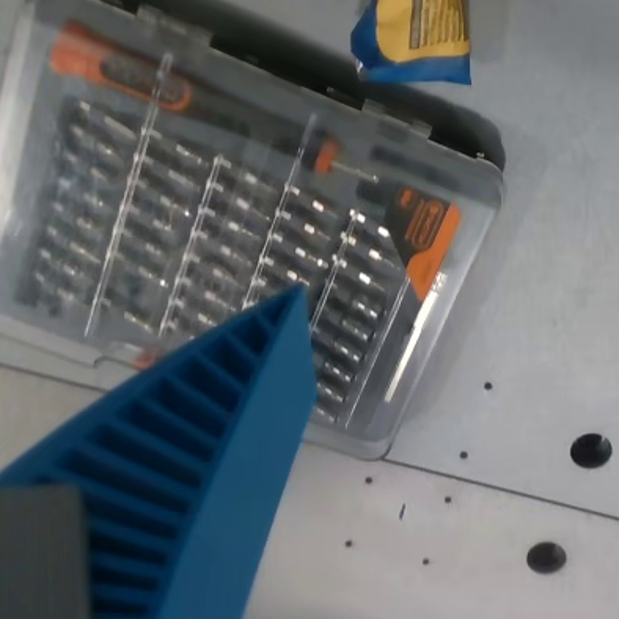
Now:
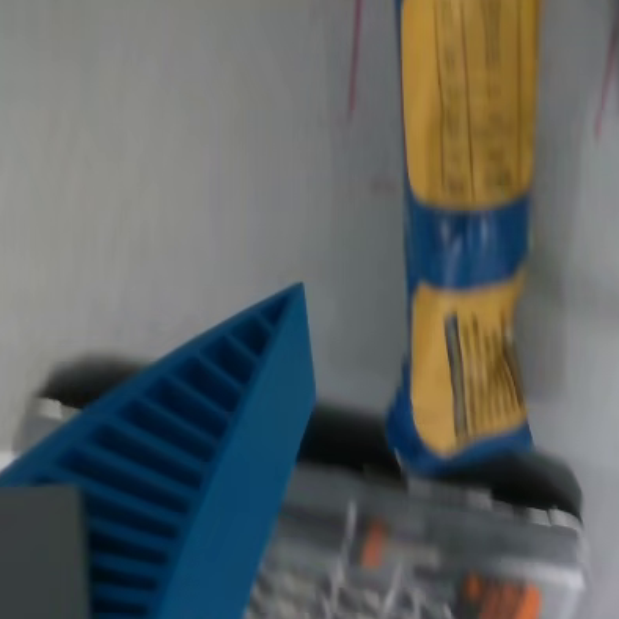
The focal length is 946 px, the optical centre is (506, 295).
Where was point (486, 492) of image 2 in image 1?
[426, 131]
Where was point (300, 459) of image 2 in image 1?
[274, 74]
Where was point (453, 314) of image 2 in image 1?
out of view
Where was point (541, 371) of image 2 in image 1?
[485, 33]
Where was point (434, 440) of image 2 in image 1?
[391, 49]
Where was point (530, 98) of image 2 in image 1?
out of view
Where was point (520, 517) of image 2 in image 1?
[452, 151]
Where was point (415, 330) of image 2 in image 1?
out of view
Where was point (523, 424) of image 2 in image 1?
[466, 58]
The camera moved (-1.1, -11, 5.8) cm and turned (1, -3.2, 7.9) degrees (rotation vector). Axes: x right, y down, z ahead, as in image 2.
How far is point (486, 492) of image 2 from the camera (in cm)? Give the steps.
Match in image 1: (426, 131)
Lens distortion: small
Without the rotation = (426, 131) rotated by (-1, 3.2, -7.9) degrees = (459, 157)
Parallax in y = 157 - 492 = -335 px
Pixels from centre = 157 - 295 = -138 px
Depth = (focal length * move down - pixels from centre * move ahead) / parallax = (946 * (-11) - (-138) * 5.8) / (-335) = (-10406 - (-800.4)) / (-335) = -9605.6 / (-335) = 28.7 cm
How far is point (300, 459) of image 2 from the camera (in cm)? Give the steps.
Match in image 1: (274, 74)
Lens distortion: small
Without the rotation = (274, 74) rotated by (-1, 3.2, -7.9) degrees = (303, 124)
Parallax in y = 124 - 459 = -335 px
Pixels from centre = 124 - 295 = -171 px
Depth = (focal length * move down - pixels from centre * move ahead) / parallax = (946 * (-11) - (-171) * 5.8) / (-335) = (-10406 - (-991.8)) / (-335) = -9414.2 / (-335) = 28.1 cm
